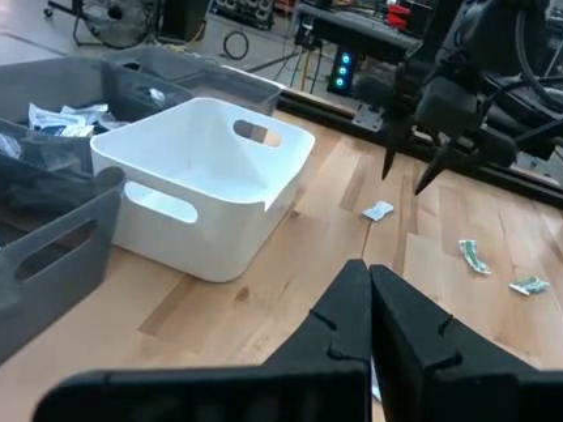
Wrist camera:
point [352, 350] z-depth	6.2 cm.
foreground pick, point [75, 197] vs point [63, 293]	Point [63, 293].
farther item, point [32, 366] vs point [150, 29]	Point [150, 29].
